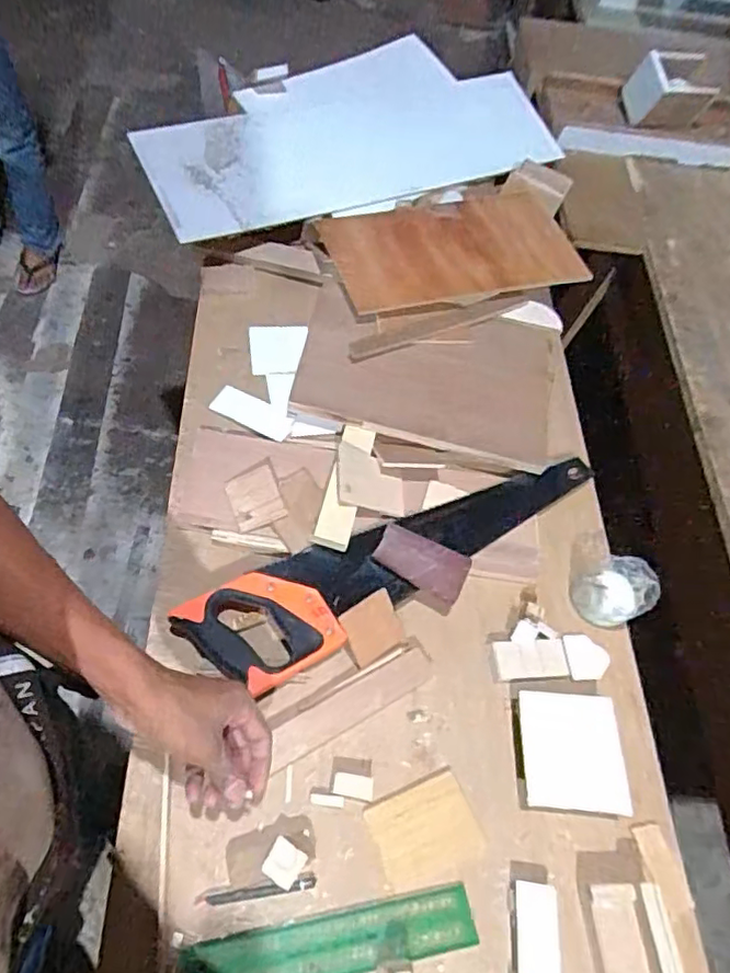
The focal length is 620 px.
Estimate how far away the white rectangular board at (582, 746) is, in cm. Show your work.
Edges: (575, 694), (575, 812)
Real size ≈ 11.5 cm
Size in the image = 812 - 694 = 118 px
Distance = focal length * real size / size in the image = 620 * 11.5 / 118 = 60.4 cm
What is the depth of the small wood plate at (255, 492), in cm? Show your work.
Edges: (246, 470), (266, 527)
Real size ≈ 6.9 cm
Size in the image = sqrt((266 - 246)^2 + (527 - 470)^2) = 60 px
Distance = focal length * real size / size in the image = 620 * 6.9 / 60 = 71.3 cm
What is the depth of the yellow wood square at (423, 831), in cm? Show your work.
Edges: (378, 856), (472, 813)
Real size ≈ 9.8 cm
Size in the image = sqrt((472 - 378)^2 + (856 - 813)^2) = 103 px
Distance = focal length * real size / size in the image = 620 * 9.8 / 103 = 59.0 cm
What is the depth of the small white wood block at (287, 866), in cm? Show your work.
Edges: (296, 846), (272, 883)
Real size ≈ 3.9 cm
Size in the image = sqrt((296 - 272)^2 + (883 - 846)^2) = 44 px
Distance = focal length * real size / size in the image = 620 * 3.9 / 44 = 55.0 cm
